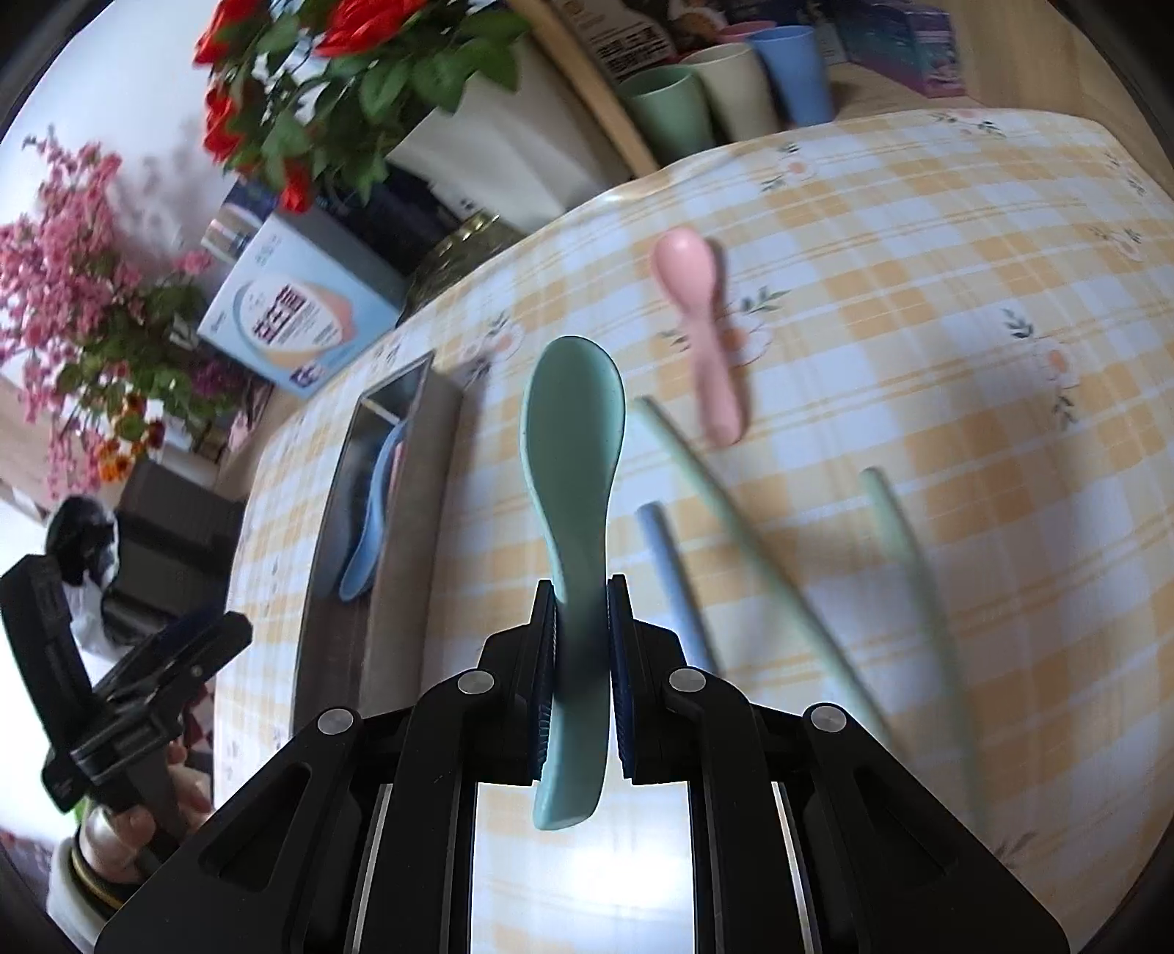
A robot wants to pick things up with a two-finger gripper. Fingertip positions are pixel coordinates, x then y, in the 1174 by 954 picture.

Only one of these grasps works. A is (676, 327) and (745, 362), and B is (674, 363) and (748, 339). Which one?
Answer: B

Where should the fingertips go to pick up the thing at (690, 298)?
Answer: [[669, 340], [738, 312]]

